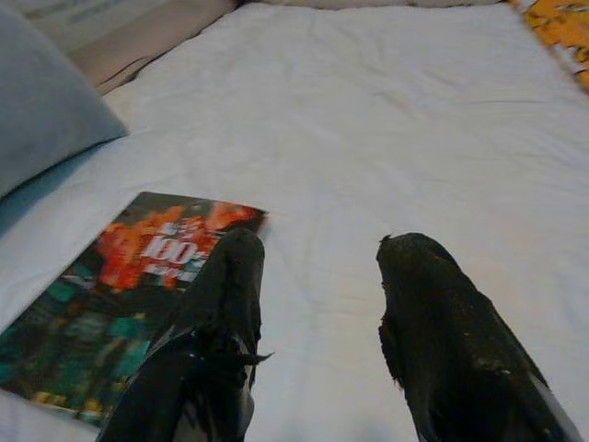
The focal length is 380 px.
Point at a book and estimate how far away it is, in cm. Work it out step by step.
Location: (72, 349)
Edges: (33, 402), (198, 198)
Size in the image = sqrt((198 - 33)^2 + (402 - 198)^2) = 262 px
Actual size: about 20.7 cm
Distance = focal length * actual size / size in the image = 380 * 20.7 / 262 = 30.0 cm
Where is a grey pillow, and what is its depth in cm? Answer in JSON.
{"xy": [53, 115], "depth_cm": 41.9}
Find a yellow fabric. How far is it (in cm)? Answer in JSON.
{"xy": [559, 22], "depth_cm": 77.1}
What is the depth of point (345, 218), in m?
0.378
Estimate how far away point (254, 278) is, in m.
0.084
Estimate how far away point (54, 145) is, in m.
0.428
